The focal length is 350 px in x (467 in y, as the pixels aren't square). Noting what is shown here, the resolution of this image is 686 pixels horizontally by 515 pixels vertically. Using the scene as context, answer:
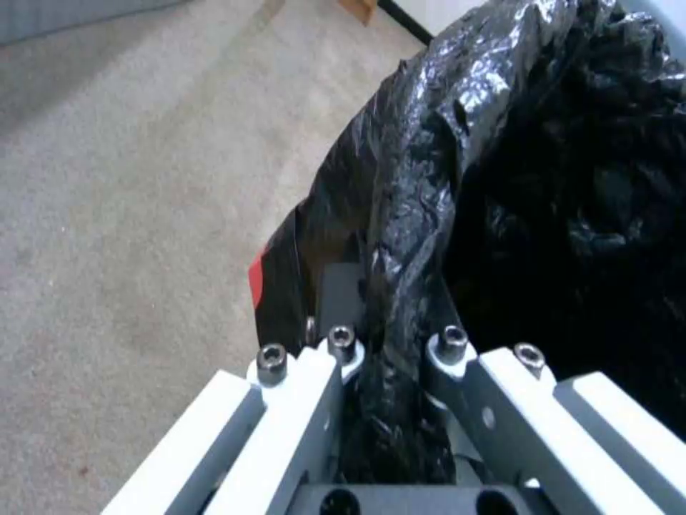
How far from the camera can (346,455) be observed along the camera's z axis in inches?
3.78

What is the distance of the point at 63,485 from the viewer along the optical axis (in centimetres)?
31.2

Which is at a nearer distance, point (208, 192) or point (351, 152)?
point (351, 152)

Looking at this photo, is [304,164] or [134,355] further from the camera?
[304,164]

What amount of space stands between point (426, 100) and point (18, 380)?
1.385 feet

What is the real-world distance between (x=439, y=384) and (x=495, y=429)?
0.70 inches

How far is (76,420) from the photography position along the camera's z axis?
1.106ft

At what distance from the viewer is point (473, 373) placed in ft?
0.28

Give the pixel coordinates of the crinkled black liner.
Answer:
[415, 215]

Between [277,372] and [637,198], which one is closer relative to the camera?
[277,372]

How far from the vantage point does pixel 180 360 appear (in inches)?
16.31

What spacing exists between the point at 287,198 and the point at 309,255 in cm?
50.9

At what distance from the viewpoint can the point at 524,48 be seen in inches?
4.88

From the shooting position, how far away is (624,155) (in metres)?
0.17

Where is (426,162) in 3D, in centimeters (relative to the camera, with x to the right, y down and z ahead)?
(2.5, -2.1, 10.6)

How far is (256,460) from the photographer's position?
6.5cm

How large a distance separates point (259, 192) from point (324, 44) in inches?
24.54

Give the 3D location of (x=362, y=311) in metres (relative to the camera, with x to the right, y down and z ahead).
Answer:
(0.005, 0.013, 0.106)
